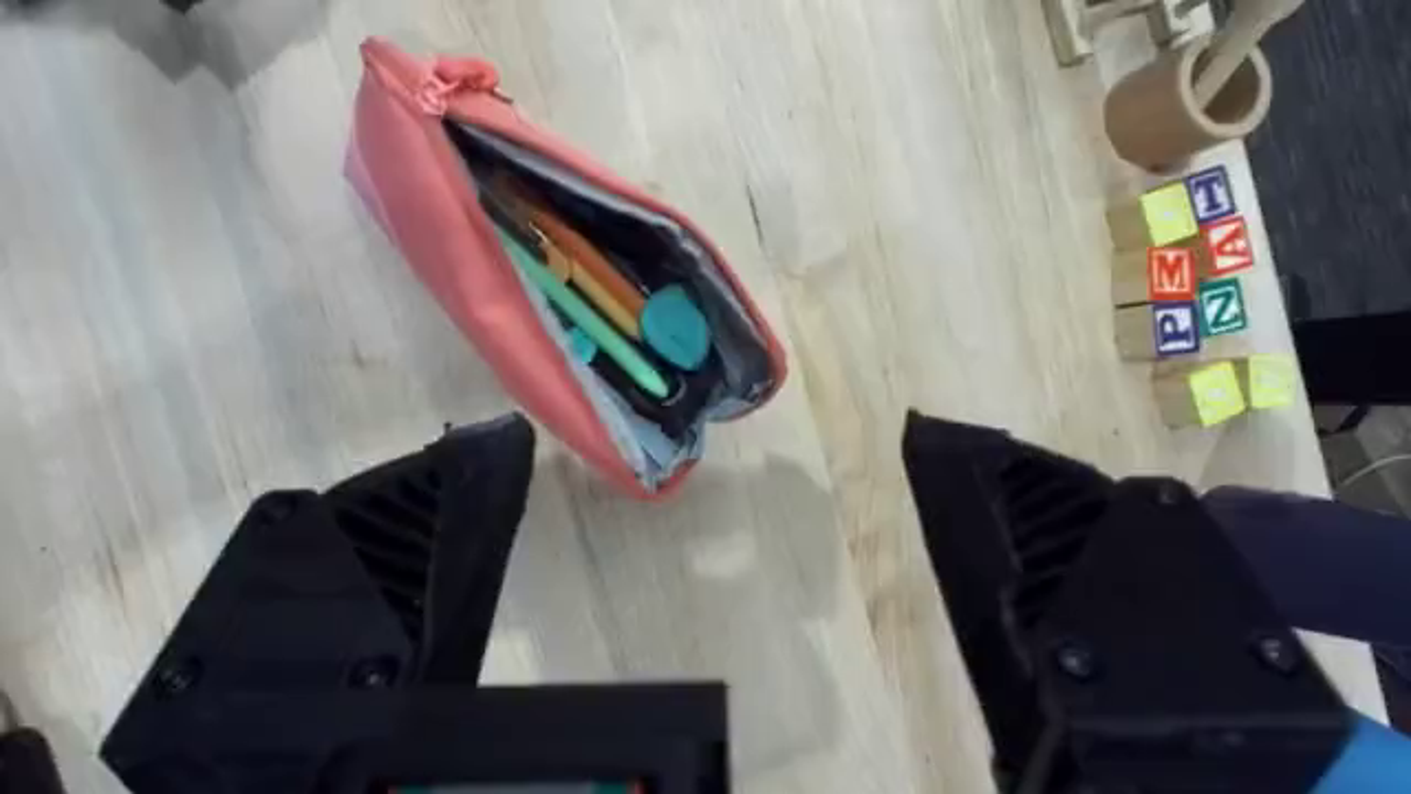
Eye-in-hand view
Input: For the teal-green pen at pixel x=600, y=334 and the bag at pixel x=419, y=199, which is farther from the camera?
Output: teal-green pen
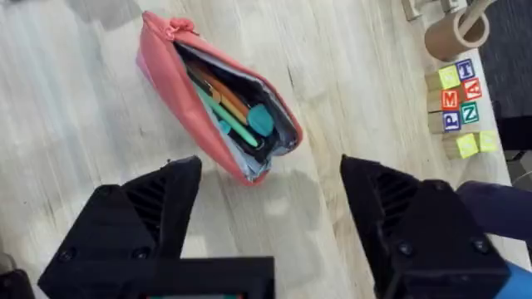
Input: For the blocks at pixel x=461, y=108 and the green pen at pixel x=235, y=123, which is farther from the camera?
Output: blocks
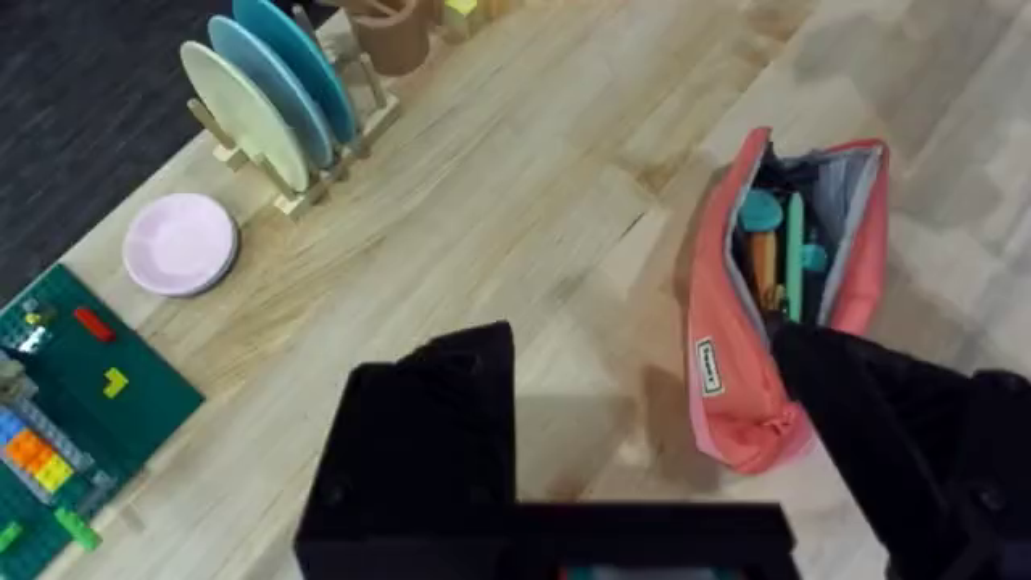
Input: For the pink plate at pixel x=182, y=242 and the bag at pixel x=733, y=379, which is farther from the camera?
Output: pink plate
